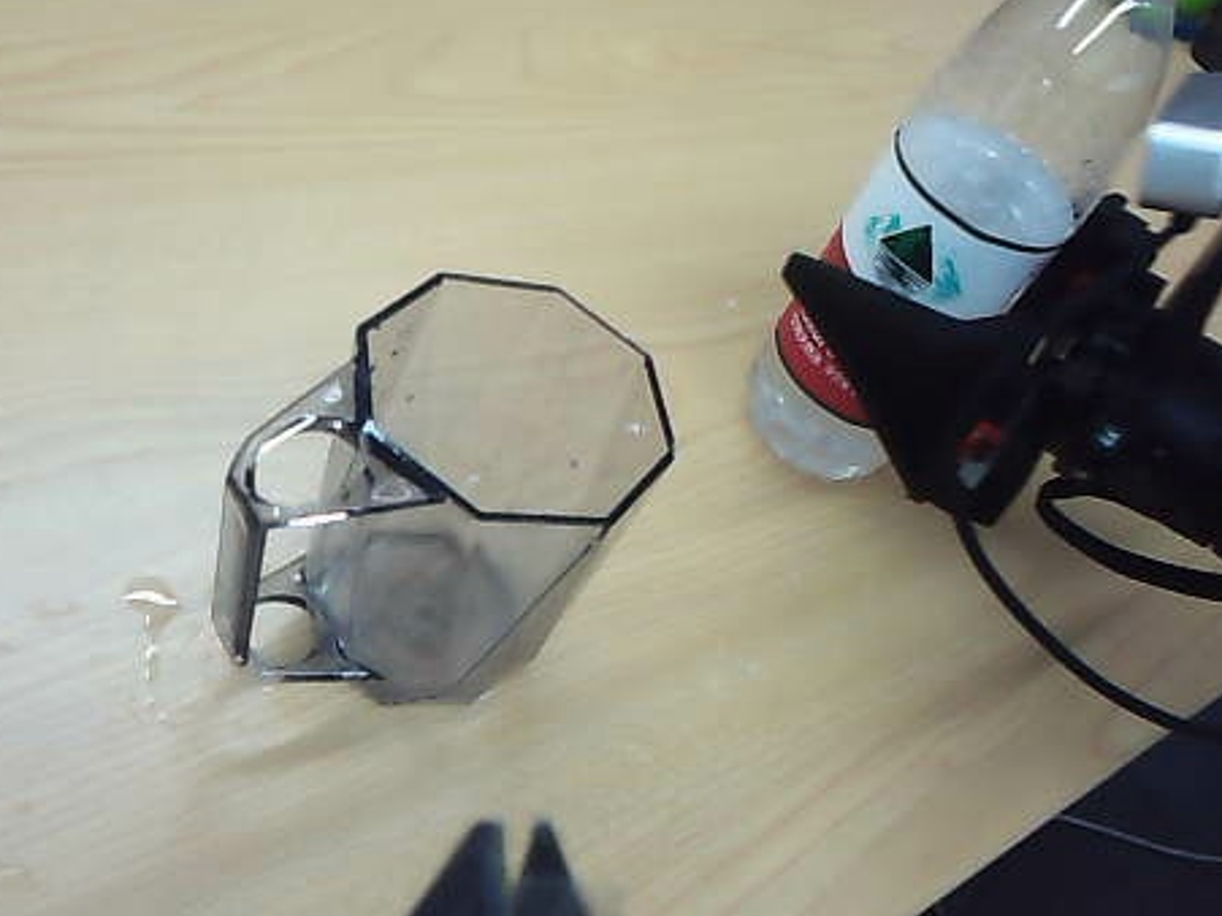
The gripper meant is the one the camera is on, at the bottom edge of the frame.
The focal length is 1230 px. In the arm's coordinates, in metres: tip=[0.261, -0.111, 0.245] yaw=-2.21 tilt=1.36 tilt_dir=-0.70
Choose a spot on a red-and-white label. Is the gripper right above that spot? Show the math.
Red-and-white label: at (936, 245)
Spot straight below the gripper: below the picture
Error right in the picture ≈ 0.135 m
Error up in the picture ≈ 0.270 m
Picture right, in the arm's axes = (cos(yaw), sin(yaw)) = (cos(-2.21), sin(-2.21)) = (-0.597, -0.803)
Picture up, in the arm's axes = (-sin(yaw), cos(yaw)) = (0.803, -0.597)
Move = error right * picture right + error up * picture up = 0.135 * (-0.597, -0.803) + 0.270 * (0.803, -0.597) = (0.136, -0.270) m
New position = tip + move = (0.261, -0.111) + (0.136, -0.270) = (0.397, -0.381) m
Length of the move = sqrt(0.136^2 + (-0.270)^2) = 0.302 m
Lined up (within 0.02 m)? 0.302 >= 0.02, so no
